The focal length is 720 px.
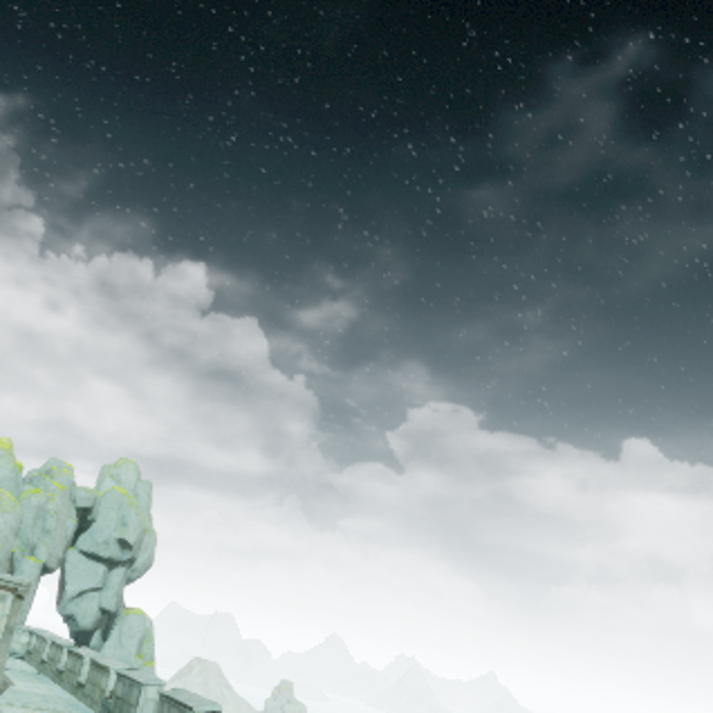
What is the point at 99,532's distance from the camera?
5018 centimetres

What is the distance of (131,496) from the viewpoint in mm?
53522

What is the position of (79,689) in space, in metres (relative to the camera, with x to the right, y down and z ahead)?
(-9.05, 11.15, 21.41)

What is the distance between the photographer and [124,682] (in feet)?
59.6

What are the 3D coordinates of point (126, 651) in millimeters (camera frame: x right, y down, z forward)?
(-18167, 23867, 52458)

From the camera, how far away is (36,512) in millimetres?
39807

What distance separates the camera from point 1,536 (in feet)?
111

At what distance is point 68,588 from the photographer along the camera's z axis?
159ft

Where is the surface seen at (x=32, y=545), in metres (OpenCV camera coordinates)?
(-19.40, 11.83, 39.30)

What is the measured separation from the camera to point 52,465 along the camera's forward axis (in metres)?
47.2

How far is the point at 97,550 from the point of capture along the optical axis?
4959 centimetres

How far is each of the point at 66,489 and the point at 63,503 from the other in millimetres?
899

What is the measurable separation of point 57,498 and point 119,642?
17063 mm

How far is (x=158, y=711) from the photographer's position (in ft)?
51.7
